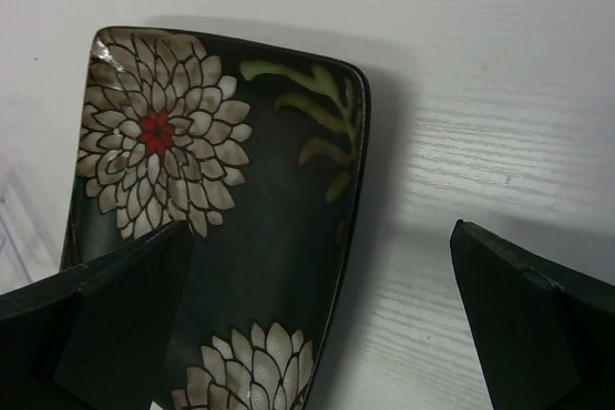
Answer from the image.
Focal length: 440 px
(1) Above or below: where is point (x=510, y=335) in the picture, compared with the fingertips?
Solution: below
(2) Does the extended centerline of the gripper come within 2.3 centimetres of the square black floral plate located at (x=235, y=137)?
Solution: no
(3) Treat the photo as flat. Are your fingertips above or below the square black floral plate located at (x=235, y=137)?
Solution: below
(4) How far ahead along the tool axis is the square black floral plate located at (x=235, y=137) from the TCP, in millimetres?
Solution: 68
